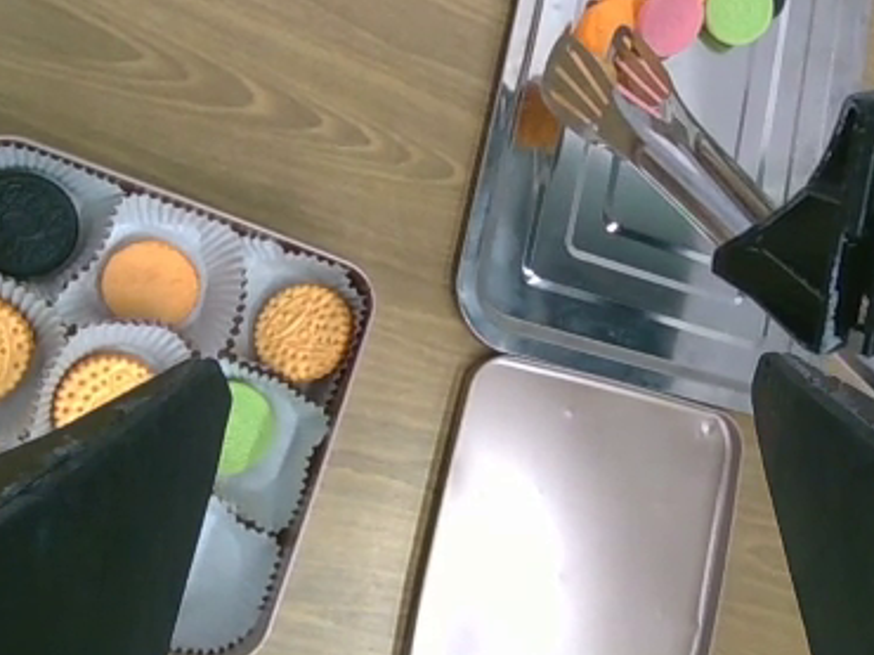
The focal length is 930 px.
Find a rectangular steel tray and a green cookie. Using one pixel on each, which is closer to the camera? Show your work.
Rectangular steel tray: pixel (586, 273), depth ≈ 53.8 cm
Green cookie: pixel (249, 424), depth ≈ 43.7 cm
Compare the depths: 43.7 < 53.8
Closer to the camera: green cookie
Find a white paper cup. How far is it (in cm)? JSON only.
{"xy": [235, 566], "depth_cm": 42.2}
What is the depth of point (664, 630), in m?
0.537
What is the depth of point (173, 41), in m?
0.454
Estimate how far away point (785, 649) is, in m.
0.573
